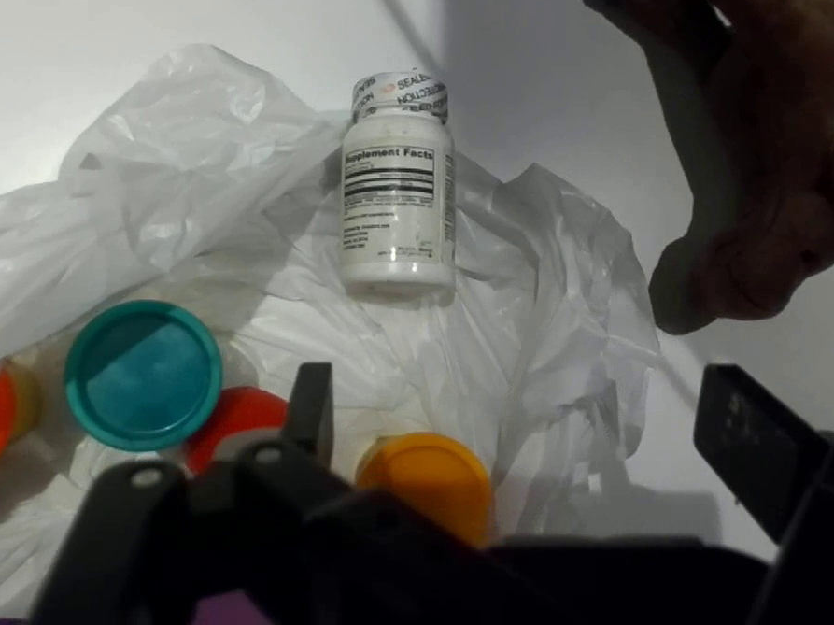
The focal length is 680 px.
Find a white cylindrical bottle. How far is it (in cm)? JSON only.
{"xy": [399, 205], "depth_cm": 25.7}
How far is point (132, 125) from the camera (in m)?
0.258
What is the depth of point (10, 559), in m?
0.263
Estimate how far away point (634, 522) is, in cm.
31.3
